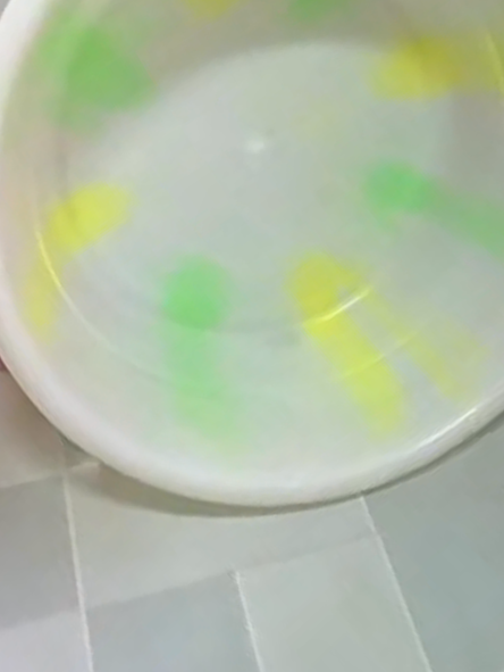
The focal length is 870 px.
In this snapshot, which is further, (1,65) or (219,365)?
(219,365)

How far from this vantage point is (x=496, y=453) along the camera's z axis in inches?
37.81

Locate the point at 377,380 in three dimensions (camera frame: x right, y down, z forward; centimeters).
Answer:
(14.2, 4.6, 101.9)

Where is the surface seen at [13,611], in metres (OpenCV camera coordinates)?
(-0.233, 0.261, 0.879)

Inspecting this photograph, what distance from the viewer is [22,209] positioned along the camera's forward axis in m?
0.851

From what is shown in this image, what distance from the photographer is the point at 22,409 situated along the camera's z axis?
3.272 feet

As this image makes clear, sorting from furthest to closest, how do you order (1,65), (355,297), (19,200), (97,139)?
(355,297) → (97,139) → (19,200) → (1,65)

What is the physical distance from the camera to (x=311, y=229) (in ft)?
3.550

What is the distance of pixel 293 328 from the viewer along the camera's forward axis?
105.7 centimetres

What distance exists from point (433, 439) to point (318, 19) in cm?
48.6

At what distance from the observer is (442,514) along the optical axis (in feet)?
3.061

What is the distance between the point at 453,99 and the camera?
3.144 ft

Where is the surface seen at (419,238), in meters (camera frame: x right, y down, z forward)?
(0.199, -0.119, 1.038)

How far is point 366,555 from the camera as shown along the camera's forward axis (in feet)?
2.981

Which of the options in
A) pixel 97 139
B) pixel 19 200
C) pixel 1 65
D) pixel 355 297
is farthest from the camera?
pixel 355 297

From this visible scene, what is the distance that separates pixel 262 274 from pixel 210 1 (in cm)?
33.0

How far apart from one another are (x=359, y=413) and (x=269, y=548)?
0.614ft

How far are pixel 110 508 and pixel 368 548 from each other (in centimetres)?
26.5

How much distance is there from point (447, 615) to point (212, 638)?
22.2 cm

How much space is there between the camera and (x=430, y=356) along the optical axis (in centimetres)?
100.9

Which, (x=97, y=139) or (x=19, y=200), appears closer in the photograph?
(x=19, y=200)

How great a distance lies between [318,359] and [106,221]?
297mm
